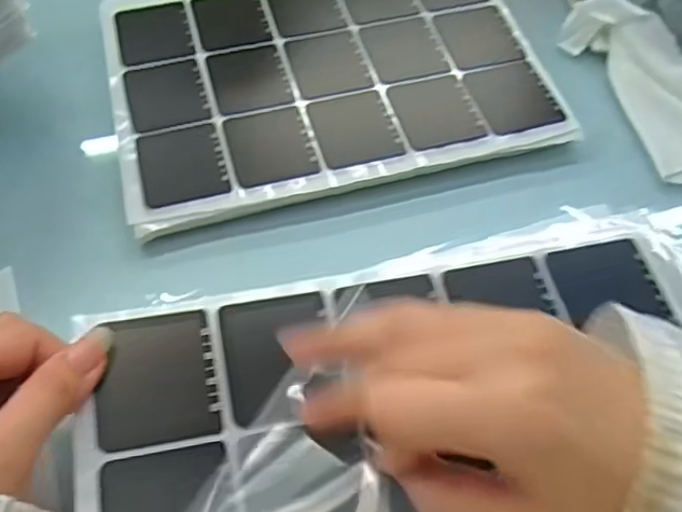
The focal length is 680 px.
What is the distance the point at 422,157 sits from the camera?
0.402 meters

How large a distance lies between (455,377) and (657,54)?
1.039ft

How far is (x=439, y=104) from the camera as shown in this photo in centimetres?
42.9

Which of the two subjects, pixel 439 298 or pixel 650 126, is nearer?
pixel 439 298

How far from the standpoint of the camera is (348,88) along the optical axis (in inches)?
16.99

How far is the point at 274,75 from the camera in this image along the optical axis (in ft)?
1.427

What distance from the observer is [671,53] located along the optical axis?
42.4 cm

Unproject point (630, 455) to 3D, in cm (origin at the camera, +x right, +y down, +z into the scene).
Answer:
(8.2, 5.6, 19.6)

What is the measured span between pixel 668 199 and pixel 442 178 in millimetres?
135

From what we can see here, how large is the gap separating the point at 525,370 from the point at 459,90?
270 millimetres

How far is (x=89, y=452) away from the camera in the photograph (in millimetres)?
262

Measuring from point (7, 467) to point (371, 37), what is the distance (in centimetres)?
34.4

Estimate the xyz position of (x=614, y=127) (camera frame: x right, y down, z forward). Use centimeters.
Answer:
(17.3, -8.1, 43.3)

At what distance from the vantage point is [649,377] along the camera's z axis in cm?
21.9

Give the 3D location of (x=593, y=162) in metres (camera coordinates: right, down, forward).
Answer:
(0.155, -0.058, 0.420)

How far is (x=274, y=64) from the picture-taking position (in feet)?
1.446

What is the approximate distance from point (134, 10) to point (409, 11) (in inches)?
7.57

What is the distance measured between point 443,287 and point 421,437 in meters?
0.121

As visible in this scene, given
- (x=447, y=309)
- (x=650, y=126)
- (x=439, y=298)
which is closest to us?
(x=447, y=309)

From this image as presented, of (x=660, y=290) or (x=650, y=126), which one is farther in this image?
(x=650, y=126)

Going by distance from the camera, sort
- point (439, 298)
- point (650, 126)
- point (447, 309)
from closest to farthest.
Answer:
point (447, 309) → point (439, 298) → point (650, 126)

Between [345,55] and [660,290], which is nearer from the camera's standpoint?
[660,290]

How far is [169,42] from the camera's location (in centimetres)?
45.0
